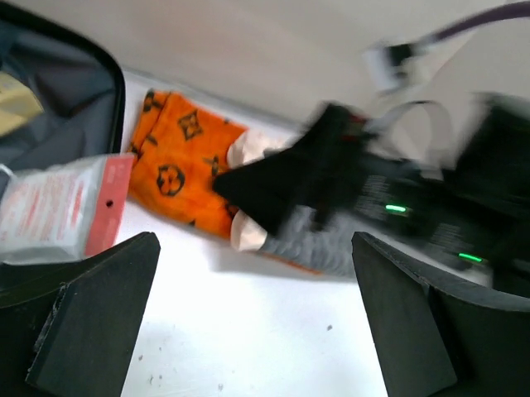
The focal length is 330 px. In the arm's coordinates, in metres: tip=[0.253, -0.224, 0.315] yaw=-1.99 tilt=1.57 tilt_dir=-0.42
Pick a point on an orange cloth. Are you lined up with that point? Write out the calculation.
Orange cloth: at (180, 142)
Where the gripper would land if it went straight down: (112, 369)
Gap right in the picture ≈ 0.009 m
Gap up in the picture ≈ 0.351 m
Picture right, in the arm's axes = (cos(yaw), sin(yaw)) = (cos(-1.99), sin(-1.99)) = (-0.407, -0.913)
Picture up, in the arm's axes = (-sin(yaw), cos(yaw)) = (0.913, -0.407)
Move = gap right × picture right + gap up × picture up = 0.009 × (-0.407, -0.913) + 0.351 × (0.913, -0.407) = (0.317, -0.151) m
Goal = tip + move = (0.253, -0.224) + (0.317, -0.151) = (0.570, -0.375) m
Distance to move = √(0.317² + (-0.151)²) = 0.351 m
Lined up (within 0.02 m)? 0.351 ≥ 0.02, so no
